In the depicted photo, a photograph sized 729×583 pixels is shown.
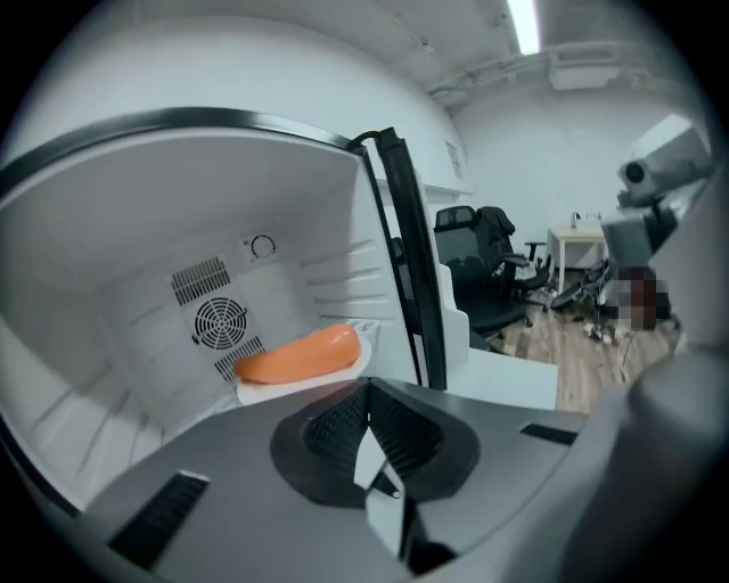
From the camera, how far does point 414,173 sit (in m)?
0.19

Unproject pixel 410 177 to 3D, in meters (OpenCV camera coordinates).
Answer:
(0.056, -0.144, 0.190)

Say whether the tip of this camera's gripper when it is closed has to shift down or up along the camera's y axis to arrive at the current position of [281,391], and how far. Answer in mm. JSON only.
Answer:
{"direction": "down", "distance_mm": 56}

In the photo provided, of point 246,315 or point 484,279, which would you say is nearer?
point 246,315

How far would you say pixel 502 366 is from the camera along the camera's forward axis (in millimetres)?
310

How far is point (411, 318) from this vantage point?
0.27m

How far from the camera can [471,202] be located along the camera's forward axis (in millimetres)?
2304

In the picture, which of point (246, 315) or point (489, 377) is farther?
point (489, 377)

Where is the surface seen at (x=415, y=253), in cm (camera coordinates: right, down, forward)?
(6.6, -5.0, 22.1)

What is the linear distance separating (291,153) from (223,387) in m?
0.34

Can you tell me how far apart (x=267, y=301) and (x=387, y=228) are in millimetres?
247

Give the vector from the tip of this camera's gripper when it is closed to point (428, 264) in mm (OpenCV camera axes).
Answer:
(77, -89, 113)

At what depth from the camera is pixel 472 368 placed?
1.128 feet

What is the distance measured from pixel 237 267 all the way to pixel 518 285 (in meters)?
2.11

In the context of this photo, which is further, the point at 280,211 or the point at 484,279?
the point at 484,279

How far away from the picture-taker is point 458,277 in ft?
4.16

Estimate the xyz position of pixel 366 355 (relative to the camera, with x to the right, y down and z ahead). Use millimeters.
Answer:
(0, 70, 178)

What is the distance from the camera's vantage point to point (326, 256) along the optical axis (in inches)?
11.11

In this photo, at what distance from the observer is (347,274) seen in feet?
0.90

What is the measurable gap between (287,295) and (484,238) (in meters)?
1.42

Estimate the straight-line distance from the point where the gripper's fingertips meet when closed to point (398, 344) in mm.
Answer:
182

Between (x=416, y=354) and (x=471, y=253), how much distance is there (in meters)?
1.24

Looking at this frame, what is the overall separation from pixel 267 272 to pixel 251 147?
23.3 cm

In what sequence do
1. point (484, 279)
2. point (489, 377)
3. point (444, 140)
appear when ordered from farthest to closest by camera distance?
point (444, 140) → point (484, 279) → point (489, 377)

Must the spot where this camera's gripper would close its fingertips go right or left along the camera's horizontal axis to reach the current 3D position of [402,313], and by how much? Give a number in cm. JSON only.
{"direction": "right", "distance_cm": 4.9}

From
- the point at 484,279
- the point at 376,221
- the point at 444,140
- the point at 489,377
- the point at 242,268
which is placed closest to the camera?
the point at 376,221

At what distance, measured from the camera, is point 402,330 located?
0.875 feet
